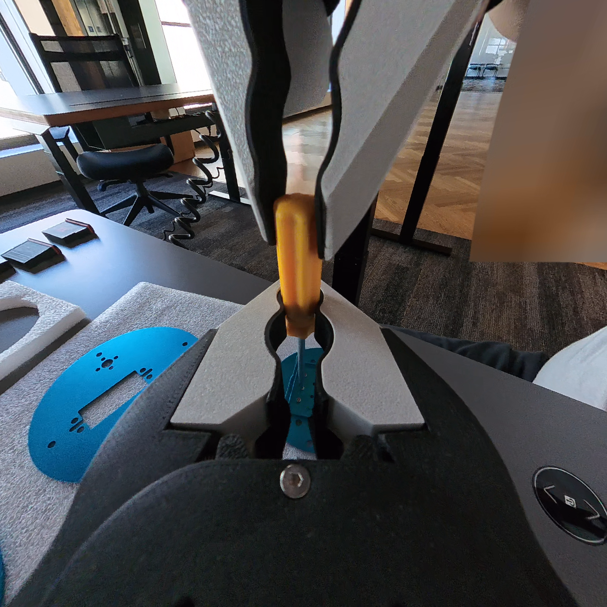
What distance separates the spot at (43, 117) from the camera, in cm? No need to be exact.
85 centimeters.
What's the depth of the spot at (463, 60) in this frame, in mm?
1059 millimeters.
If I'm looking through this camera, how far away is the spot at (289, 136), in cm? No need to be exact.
397 centimeters.
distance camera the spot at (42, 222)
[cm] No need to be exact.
41 centimeters.
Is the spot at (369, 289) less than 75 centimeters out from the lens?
No.
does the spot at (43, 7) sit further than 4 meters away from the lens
No.
